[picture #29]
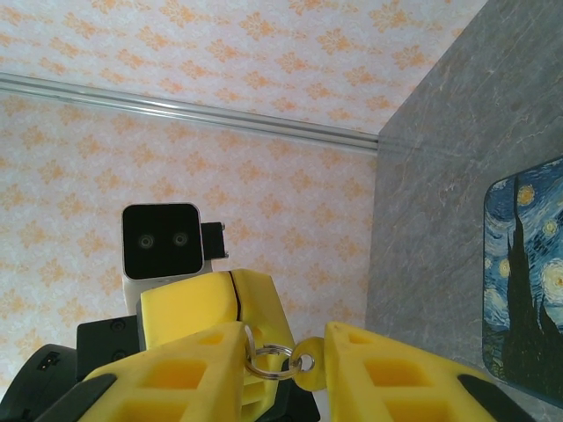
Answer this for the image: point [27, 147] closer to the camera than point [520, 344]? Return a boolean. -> false
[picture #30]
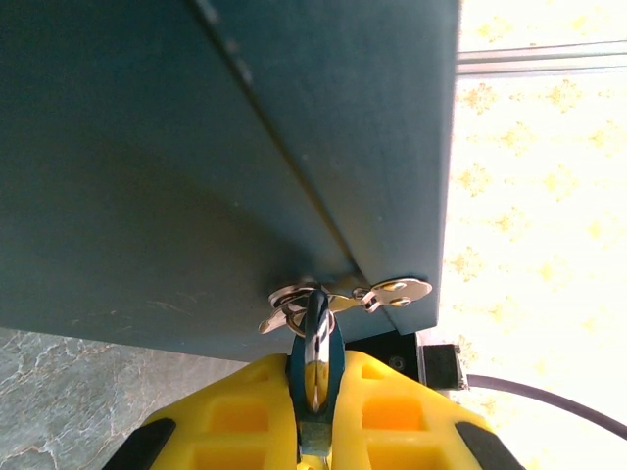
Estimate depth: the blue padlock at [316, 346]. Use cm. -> 7.2 cm
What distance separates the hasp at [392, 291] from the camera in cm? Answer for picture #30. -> 8.5 cm
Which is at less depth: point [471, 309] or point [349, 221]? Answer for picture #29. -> point [471, 309]
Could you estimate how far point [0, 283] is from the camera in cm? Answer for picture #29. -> 70.0 cm
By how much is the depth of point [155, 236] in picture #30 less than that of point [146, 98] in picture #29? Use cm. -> 71.8 cm
